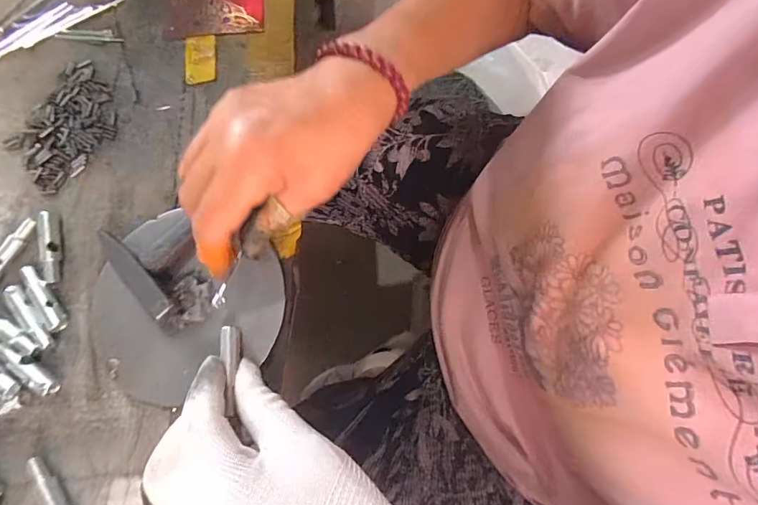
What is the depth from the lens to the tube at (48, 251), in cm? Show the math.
Edges: (49, 211), (51, 284)
True span parallel to the image plane ~ 5.2 cm
Apparent span = sqrt((51 - 49)**2 + (284 - 211)**2) = 73 px
Focal length ~ 420 px
Depth = focal length * true span / apparent span = 420 * 5.2 / 73 = 29.9 cm
